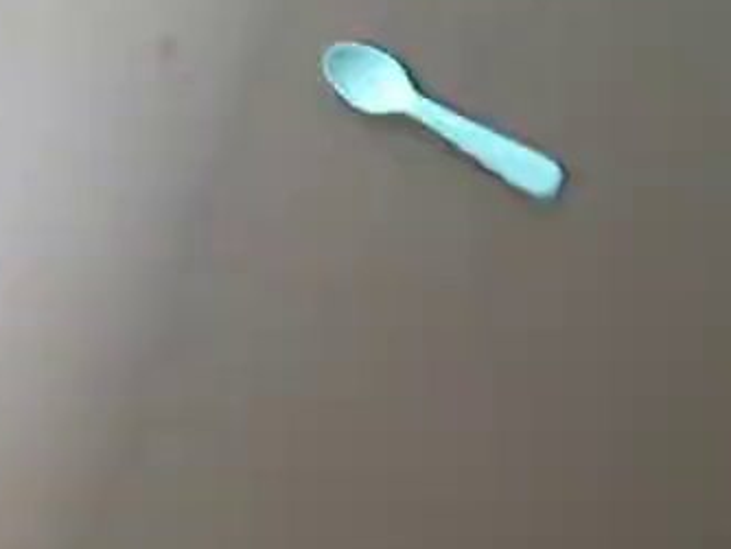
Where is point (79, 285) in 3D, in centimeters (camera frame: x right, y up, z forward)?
(-18.5, -0.6, 53.3)

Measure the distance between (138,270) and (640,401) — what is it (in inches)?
13.23

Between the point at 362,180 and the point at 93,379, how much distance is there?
0.22m

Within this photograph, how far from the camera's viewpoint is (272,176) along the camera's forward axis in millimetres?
526

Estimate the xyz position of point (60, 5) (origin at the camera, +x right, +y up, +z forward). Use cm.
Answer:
(-17.9, 15.8, 49.6)

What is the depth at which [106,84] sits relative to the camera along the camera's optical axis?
50.7 cm

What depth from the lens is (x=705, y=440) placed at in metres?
0.58

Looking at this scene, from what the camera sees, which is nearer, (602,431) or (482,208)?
(482,208)

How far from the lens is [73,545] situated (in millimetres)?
575

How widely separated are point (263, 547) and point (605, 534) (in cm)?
23.7

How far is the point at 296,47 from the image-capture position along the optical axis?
0.51m

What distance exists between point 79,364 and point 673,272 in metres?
0.38

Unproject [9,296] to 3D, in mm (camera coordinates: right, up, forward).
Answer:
(-232, -13, 532)

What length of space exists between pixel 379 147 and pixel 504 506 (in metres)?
0.26

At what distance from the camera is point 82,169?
20.36 inches

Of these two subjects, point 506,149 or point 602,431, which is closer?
point 506,149

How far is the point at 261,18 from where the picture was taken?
50.6 cm

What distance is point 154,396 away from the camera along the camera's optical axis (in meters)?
0.55

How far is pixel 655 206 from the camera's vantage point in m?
0.55

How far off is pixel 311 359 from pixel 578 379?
0.568 ft
